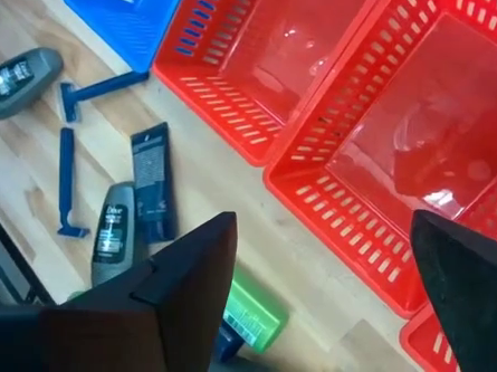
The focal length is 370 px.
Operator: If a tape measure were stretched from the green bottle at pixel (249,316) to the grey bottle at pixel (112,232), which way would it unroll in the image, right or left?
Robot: left
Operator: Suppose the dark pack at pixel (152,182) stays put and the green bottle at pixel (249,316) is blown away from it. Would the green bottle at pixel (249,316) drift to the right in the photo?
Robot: yes
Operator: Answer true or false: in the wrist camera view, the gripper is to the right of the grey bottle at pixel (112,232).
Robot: true
